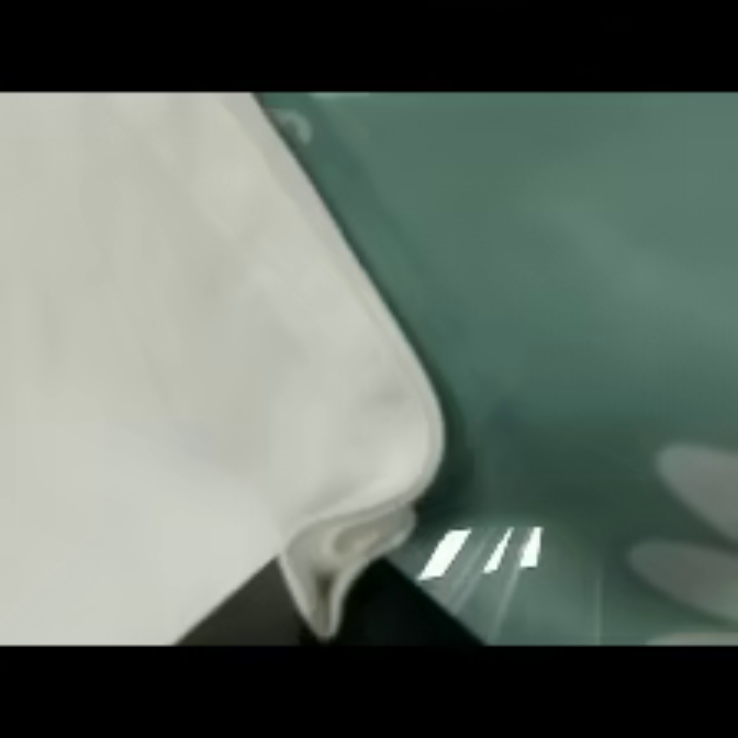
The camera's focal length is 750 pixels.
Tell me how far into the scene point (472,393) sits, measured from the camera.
Around 13.9 cm.

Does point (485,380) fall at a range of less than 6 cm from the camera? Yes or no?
No.

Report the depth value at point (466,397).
Around 14.0 cm.

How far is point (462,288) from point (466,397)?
Around 2.2 cm.

